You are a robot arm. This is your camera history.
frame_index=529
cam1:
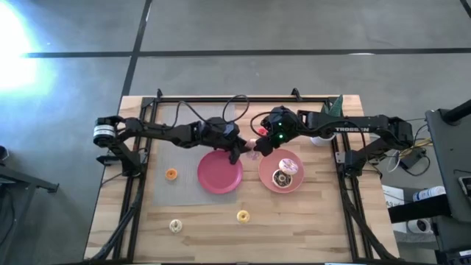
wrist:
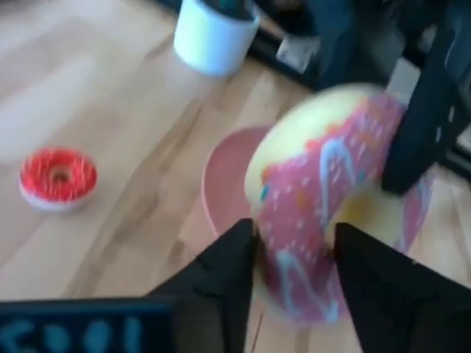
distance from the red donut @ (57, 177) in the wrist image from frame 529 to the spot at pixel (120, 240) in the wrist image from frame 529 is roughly 7 centimeters
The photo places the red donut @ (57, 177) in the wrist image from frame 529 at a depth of 25 centimeters.
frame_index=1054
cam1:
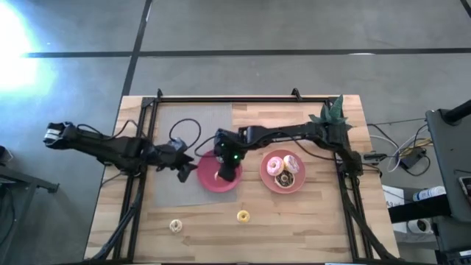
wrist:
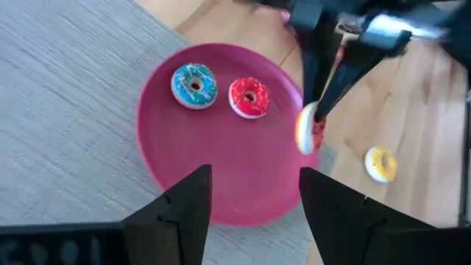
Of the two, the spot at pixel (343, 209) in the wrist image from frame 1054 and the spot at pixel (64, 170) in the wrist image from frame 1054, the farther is the spot at pixel (64, 170) in the wrist image from frame 1054.
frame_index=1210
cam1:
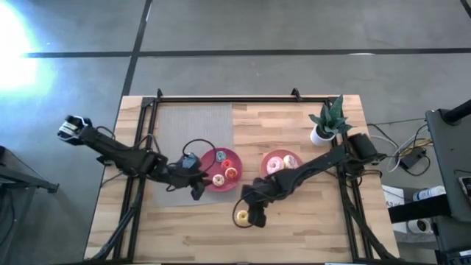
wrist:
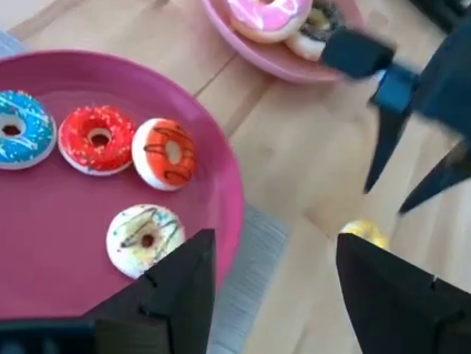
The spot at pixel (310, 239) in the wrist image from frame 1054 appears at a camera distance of 27 centimeters.
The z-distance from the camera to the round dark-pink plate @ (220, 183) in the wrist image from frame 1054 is 24 centimeters.
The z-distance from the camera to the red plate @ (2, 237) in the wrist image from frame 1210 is 21 centimeters.
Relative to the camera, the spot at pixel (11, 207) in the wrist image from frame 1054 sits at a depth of 18 centimeters.
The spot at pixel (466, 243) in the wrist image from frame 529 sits 41 centimeters from the camera.
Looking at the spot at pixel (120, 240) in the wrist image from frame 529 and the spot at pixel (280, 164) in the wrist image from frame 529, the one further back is the spot at pixel (120, 240) in the wrist image from frame 529.
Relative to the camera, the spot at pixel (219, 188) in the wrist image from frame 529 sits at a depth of 30 centimeters.
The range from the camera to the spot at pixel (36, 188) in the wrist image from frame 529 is 24 centimeters.
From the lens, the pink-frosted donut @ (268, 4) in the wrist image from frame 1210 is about 32 centimeters away.
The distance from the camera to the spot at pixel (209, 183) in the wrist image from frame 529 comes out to 29 centimeters.
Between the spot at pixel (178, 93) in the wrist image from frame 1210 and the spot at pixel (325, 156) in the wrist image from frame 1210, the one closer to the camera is the spot at pixel (178, 93) in the wrist image from frame 1210.
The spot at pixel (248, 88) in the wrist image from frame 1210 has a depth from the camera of 35 centimeters.
